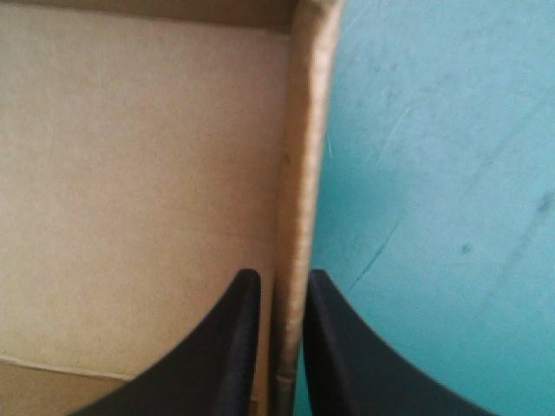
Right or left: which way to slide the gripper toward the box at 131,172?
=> Left
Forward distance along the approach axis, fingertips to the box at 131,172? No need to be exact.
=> ~7cm
